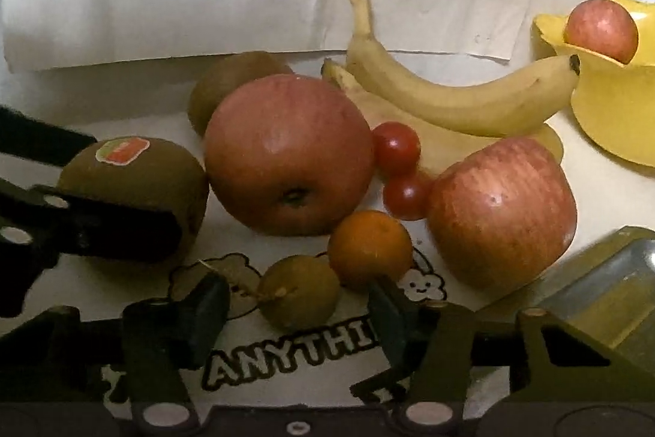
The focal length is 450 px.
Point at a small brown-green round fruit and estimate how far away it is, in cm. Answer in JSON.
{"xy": [298, 292], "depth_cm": 14.9}
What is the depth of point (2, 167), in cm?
21.3
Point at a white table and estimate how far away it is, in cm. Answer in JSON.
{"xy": [654, 196], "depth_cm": 25.4}
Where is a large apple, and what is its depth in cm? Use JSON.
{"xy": [288, 154], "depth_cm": 16.1}
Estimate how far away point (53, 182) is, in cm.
21.2
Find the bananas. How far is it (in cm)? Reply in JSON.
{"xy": [462, 100], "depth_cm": 24.2}
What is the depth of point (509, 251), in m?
0.150
